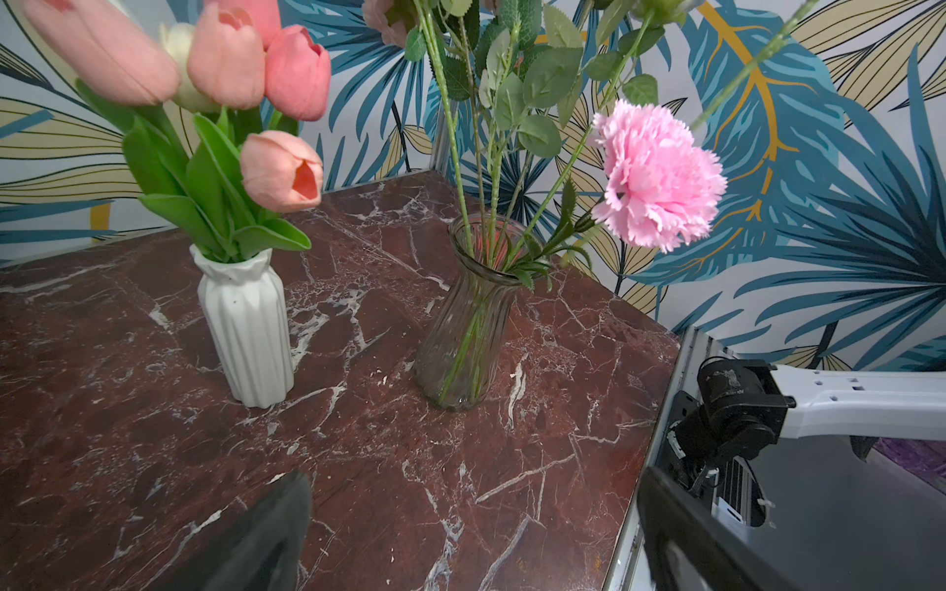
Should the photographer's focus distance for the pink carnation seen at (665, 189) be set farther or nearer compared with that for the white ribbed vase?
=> nearer
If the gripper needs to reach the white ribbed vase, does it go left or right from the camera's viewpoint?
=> left
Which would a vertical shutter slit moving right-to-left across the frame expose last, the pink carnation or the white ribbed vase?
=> the white ribbed vase
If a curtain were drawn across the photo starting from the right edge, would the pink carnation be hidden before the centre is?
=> yes
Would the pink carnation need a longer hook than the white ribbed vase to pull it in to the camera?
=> no
